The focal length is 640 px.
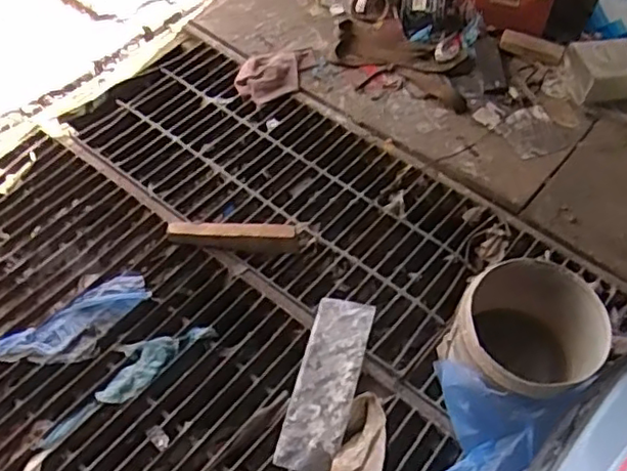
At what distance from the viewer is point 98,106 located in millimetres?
1881

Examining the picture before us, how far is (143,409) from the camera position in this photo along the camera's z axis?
132.8 centimetres

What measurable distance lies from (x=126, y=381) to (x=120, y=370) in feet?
0.105

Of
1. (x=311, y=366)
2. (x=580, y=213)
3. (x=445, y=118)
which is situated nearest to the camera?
(x=311, y=366)

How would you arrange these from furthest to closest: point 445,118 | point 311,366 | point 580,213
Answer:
point 445,118, point 580,213, point 311,366

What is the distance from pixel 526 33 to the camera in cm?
200.7

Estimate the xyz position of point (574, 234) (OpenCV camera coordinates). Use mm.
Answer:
(660, -1, 1625)

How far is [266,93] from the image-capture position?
189.1 centimetres

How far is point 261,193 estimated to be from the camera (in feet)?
5.519

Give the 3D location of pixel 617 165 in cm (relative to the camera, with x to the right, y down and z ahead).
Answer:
(83.3, -19.2, 176.3)

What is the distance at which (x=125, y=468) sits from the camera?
1261 millimetres

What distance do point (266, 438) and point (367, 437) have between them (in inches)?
8.10

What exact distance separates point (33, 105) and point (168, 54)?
432 mm

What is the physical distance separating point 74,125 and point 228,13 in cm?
67.3

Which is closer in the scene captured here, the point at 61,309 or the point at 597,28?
the point at 61,309

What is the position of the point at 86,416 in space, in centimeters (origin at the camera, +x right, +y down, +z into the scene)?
(-46.7, 37.1, 132.1)

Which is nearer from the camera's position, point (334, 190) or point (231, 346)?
point (231, 346)

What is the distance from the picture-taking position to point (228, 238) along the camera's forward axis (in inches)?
61.06

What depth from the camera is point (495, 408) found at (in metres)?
1.148

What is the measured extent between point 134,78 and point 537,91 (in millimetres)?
1215

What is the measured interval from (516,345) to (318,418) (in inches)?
17.40

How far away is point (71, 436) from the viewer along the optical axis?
1.295 m

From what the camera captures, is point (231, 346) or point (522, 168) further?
point (522, 168)
